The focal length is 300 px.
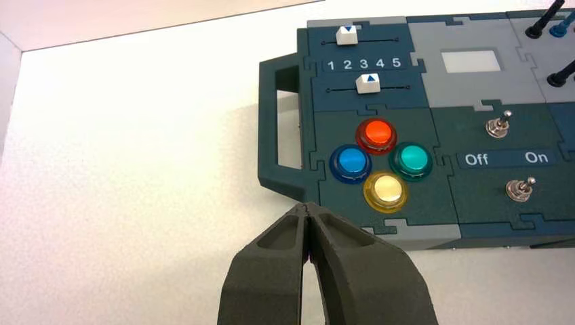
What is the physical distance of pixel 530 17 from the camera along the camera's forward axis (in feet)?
0.932

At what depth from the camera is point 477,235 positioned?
0.680 ft

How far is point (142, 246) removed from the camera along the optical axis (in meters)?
0.258

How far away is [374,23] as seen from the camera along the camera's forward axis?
0.288 metres

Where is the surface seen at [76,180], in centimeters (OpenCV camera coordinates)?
(-20.6, 1.7, 28.7)

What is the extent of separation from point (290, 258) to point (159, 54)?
0.345 metres

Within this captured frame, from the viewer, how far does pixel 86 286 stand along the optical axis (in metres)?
0.247

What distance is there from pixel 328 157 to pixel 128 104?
233mm

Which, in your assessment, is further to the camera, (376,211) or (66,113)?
(66,113)

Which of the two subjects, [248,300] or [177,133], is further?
[177,133]

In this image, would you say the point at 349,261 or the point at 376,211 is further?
the point at 376,211

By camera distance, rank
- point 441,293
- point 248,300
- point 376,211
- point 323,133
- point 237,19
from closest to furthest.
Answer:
point 248,300
point 376,211
point 323,133
point 441,293
point 237,19

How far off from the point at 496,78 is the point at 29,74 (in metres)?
0.499

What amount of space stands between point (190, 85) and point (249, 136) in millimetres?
97

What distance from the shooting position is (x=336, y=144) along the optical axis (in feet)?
0.780

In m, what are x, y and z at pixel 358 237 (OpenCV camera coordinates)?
(0.024, 0.025, 0.097)

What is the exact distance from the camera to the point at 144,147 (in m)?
0.299

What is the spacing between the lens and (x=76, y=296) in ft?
0.800

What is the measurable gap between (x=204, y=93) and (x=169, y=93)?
0.131 ft

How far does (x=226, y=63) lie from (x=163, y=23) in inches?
4.11

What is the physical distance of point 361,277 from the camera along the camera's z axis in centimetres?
7.4

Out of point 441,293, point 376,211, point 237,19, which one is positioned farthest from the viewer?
point 237,19

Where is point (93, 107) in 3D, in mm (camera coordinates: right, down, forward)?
(-214, -62, 322)
